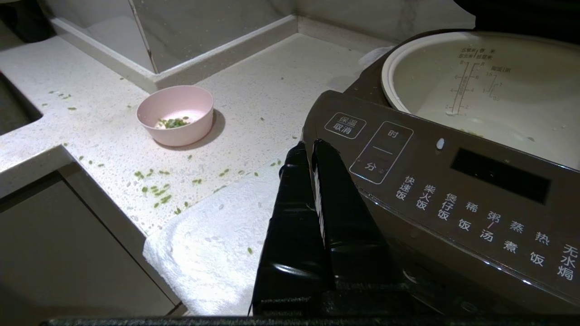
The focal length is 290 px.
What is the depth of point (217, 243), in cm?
33.3
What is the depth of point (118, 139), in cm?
47.3
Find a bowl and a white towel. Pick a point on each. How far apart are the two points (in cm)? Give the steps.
Bowl: at (182, 102), depth ≈ 50.4 cm
White towel: at (196, 252), depth ≈ 32.5 cm
Offset in the image plane ≈ 22.2 cm
Depth offset = 50.4 - 32.5 = 17.9 cm
Straight-line distance = √(offset in the image plane² + depth offset²) = √(22.2² + 17.9²) = 28.5 cm
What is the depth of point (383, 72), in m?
0.27
